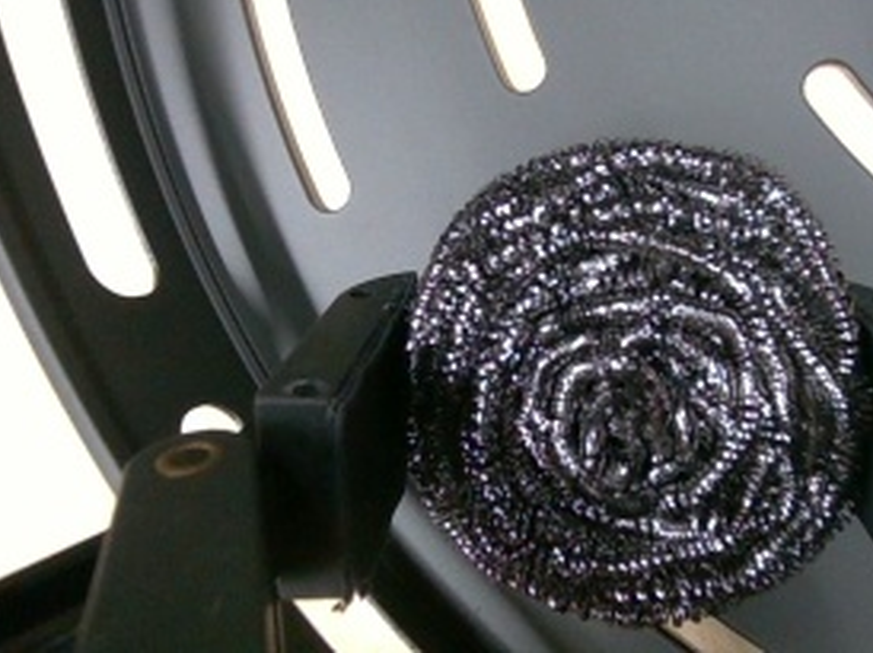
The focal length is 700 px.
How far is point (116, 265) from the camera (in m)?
0.13
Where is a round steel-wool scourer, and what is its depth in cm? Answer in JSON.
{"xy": [642, 396], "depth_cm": 7.6}
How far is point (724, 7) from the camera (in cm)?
11.2
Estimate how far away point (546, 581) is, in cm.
8.0
